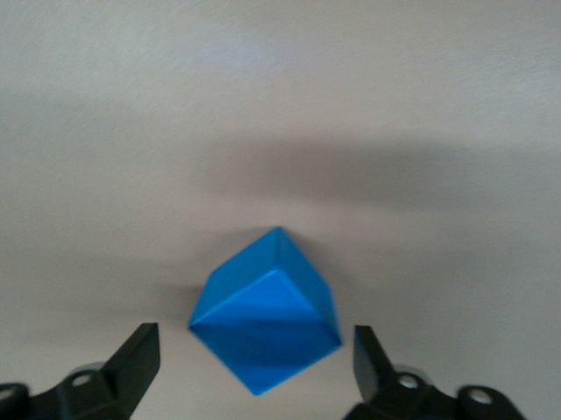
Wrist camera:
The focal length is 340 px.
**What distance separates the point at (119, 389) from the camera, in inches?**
roughly 4.5 inches

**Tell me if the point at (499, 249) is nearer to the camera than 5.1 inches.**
nope

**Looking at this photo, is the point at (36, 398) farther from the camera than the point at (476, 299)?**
nope

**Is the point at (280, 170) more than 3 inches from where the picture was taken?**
yep

